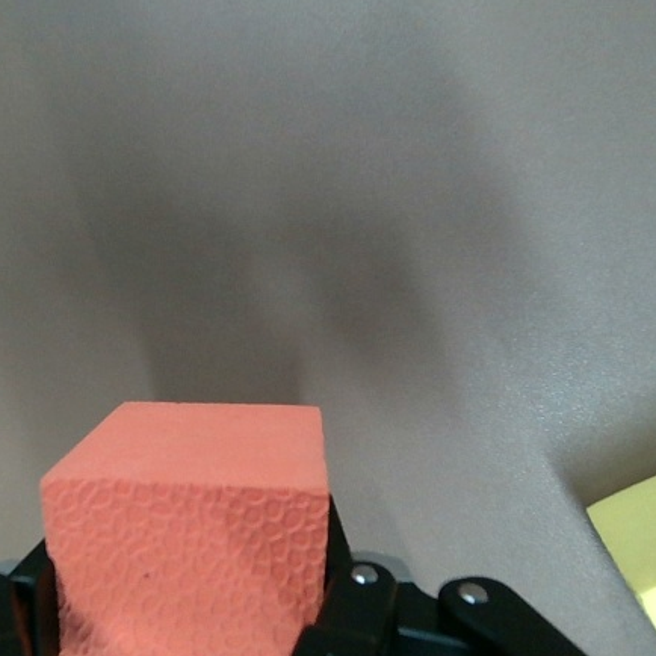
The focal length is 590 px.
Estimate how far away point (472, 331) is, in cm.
21.6
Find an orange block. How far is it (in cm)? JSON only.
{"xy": [186, 513], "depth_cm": 11.6}
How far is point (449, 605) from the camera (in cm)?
10.3
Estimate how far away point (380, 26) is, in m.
0.221
